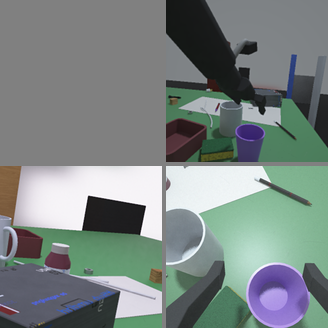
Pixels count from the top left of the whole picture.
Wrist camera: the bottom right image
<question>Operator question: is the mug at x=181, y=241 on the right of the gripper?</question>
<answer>nope</answer>
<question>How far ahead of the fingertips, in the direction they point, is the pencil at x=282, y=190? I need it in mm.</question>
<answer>243 mm</answer>
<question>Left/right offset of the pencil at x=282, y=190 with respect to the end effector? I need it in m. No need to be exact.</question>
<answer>right: 0.05 m</answer>
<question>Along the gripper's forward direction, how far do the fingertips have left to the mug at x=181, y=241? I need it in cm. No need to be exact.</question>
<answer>15 cm</answer>
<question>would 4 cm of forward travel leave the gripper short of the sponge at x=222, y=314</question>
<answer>yep</answer>
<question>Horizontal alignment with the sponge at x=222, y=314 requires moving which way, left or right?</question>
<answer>left</answer>
